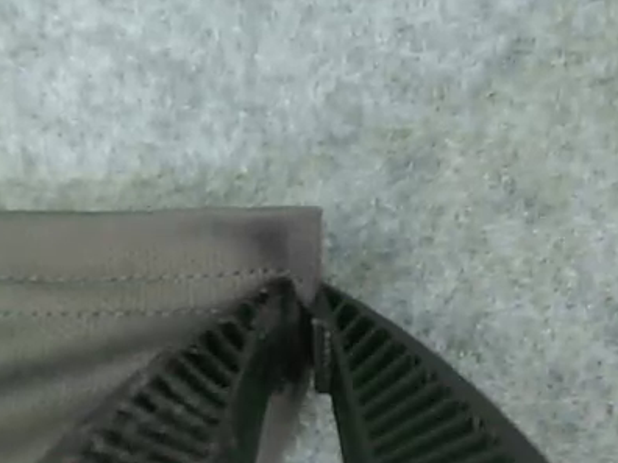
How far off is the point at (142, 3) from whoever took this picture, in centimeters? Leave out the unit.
13.3
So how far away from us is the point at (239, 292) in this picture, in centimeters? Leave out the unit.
13.7
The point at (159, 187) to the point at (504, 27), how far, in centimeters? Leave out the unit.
7.4
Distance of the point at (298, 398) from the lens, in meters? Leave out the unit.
0.143
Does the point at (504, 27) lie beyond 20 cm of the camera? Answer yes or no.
no
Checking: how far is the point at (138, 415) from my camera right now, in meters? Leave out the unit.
0.096
